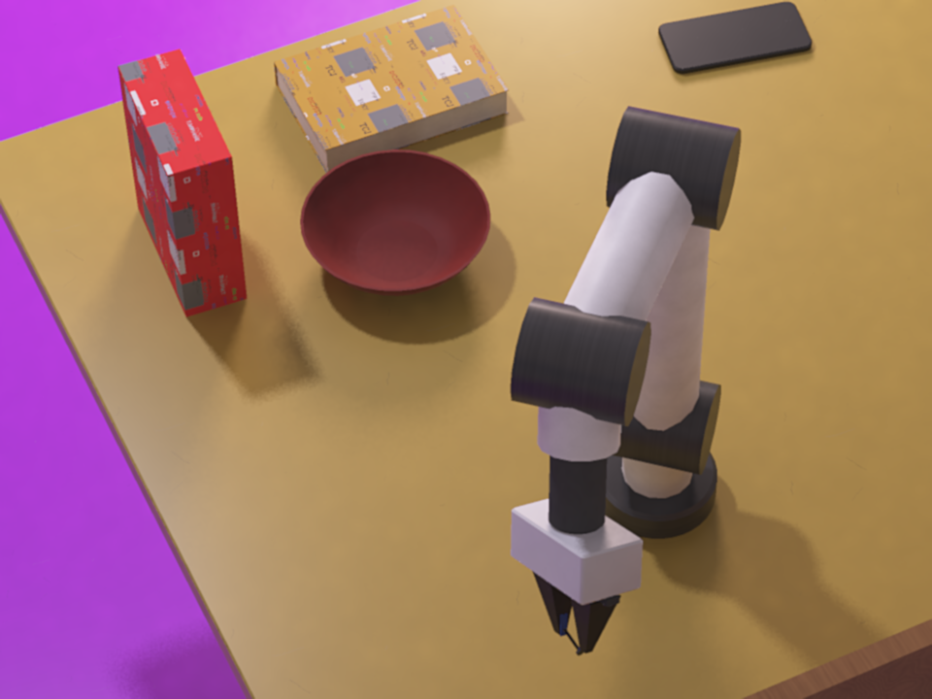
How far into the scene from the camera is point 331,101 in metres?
2.965

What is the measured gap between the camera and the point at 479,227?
2.851 m

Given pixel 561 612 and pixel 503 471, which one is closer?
pixel 561 612

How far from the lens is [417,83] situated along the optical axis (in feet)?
9.774

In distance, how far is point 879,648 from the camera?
2.219 metres

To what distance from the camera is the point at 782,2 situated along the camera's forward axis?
3.088 metres

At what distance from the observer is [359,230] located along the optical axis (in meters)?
2.890

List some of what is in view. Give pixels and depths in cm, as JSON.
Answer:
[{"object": "box", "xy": [183, 182], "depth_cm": 268.6}, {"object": "book", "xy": [391, 86], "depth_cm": 297.7}]

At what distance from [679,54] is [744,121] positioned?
110mm

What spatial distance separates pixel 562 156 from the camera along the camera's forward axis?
2959 millimetres

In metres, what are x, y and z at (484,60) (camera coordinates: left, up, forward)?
(-0.020, 0.298, 3.000)

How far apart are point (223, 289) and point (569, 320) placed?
671mm

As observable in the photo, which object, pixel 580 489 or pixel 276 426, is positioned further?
pixel 276 426

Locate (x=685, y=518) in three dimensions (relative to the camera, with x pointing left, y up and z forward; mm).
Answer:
(-199, -153, 2631)

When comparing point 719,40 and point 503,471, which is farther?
point 719,40

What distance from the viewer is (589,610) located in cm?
228.7

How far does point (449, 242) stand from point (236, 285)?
0.718ft

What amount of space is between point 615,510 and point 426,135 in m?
0.523
